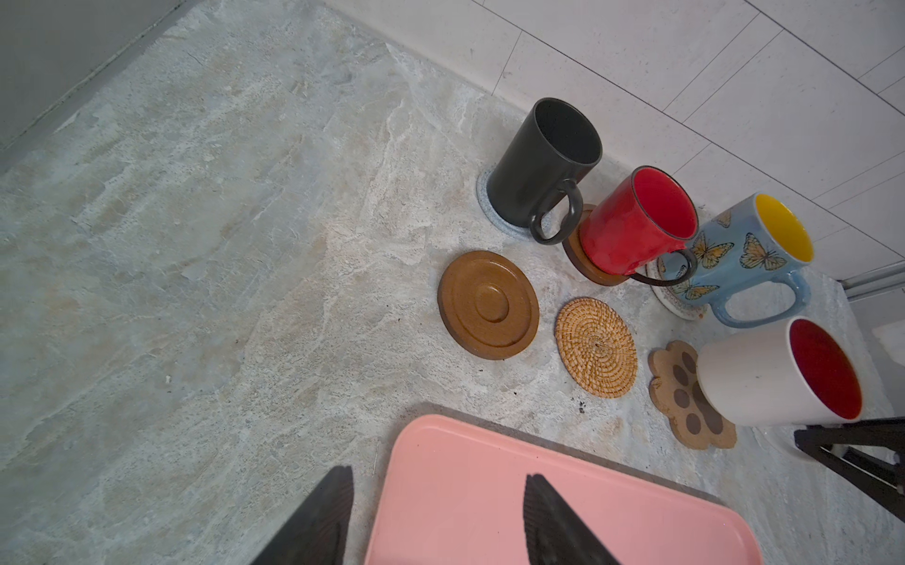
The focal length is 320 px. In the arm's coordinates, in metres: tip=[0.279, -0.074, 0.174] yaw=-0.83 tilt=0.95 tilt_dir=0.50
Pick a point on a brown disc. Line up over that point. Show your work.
Brown disc: pixel (485, 293)
Going straight down, the gripper lands at: (360, 471)
Gap right in the picture ≈ 0.111 m
Gap up in the picture ≈ 0.153 m
Picture right, in the arm's axes = (cos(yaw), sin(yaw)) = (cos(-0.83), sin(-0.83)) = (0.675, -0.738)
Picture up, in the arm's axes = (-sin(yaw), cos(yaw)) = (0.738, 0.675)
Move = gap right · picture right + gap up · picture up = 0.111 · (0.675, -0.738) + 0.153 · (0.738, 0.675) = (0.188, 0.021) m
New position = tip + move = (0.279, -0.074) + (0.188, 0.021) = (0.467, -0.053) m
Length of the move = √(0.188² + 0.021²) = 0.189 m
Lined up to begin with (within 0.02 m)? 0.189 ≥ 0.02, so no
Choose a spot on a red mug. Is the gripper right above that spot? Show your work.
Red mug: pixel (642, 224)
Going straight down, the gripper lands at: (360, 471)
Gap right in the picture ≈ 0.251 m
Gap up in the picture ≈ 0.208 m
Picture right, in the arm's axes = (cos(yaw), sin(yaw)) = (cos(-0.83), sin(-0.83)) = (0.675, -0.738)
Picture up, in the arm's axes = (-sin(yaw), cos(yaw)) = (0.738, 0.675)
Move = gap right · picture right + gap up · picture up = 0.251 · (0.675, -0.738) + 0.208 · (0.738, 0.675) = (0.323, -0.045) m
New position = tip + move = (0.279, -0.074) + (0.323, -0.045) = (0.602, -0.119) m
Length of the move = √(0.323² + (-0.045)²) = 0.326 m
Lined up (within 0.02 m)? 0.326 ≥ 0.02, so no
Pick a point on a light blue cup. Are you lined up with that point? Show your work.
Light blue cup: pixel (752, 246)
Going straight down, the gripper lands at: (360, 471)
Gap right in the picture ≈ 0.374 m
Gap up in the picture ≈ 0.196 m
Picture right, in the arm's axes = (cos(yaw), sin(yaw)) = (cos(-0.83), sin(-0.83)) = (0.675, -0.738)
Picture up, in the arm's axes = (-sin(yaw), cos(yaw)) = (0.738, 0.675)
Move = gap right · picture right + gap up · picture up = 0.374 · (0.675, -0.738) + 0.196 · (0.738, 0.675) = (0.397, -0.144) m
New position = tip + move = (0.279, -0.074) + (0.397, -0.144) = (0.676, -0.218) m
Length of the move = √(0.397² + (-0.144)²) = 0.422 m
Lined up (within 0.02 m)? 0.422 ≥ 0.02, so no
